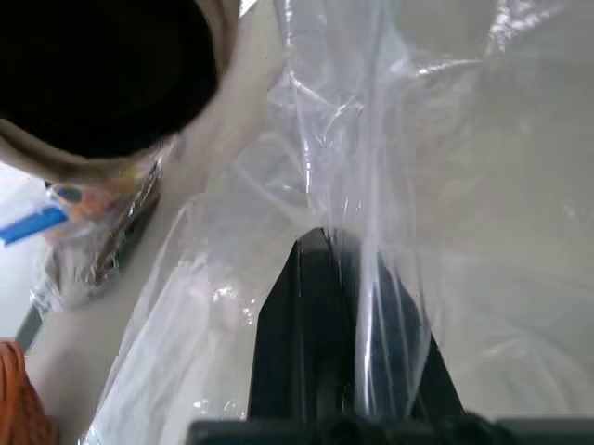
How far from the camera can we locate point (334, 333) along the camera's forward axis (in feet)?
0.21

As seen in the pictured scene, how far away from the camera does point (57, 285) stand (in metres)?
0.35

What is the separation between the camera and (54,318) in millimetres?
375

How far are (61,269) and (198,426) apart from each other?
14.43 inches

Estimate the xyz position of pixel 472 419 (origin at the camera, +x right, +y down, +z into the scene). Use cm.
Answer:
(2.3, 2.6, 4.7)

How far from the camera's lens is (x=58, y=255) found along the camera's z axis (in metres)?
0.35

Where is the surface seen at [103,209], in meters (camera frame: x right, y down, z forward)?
(-0.191, -0.014, 0.357)

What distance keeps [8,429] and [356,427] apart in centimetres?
27.4

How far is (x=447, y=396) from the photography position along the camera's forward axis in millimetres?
60

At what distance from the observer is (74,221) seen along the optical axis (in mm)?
347

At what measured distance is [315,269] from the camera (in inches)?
2.84

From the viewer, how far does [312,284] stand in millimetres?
69

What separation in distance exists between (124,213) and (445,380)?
360 millimetres

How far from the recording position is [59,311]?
1.221ft

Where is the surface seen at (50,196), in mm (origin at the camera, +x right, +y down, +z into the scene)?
(-226, -25, 331)
